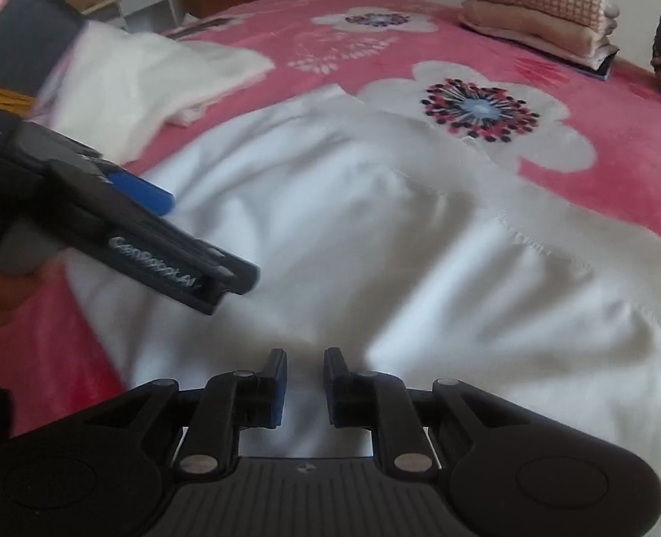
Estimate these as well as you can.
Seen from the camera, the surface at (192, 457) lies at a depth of 2.2in.
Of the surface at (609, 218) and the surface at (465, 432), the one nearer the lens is the surface at (465, 432).
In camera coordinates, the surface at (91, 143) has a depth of 11.1in.
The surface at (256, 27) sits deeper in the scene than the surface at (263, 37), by 3.1in.
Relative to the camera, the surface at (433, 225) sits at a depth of 8.0in.
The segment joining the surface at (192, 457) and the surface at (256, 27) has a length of 29.5in.
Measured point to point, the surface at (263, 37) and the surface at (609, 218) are 22.2in apart.
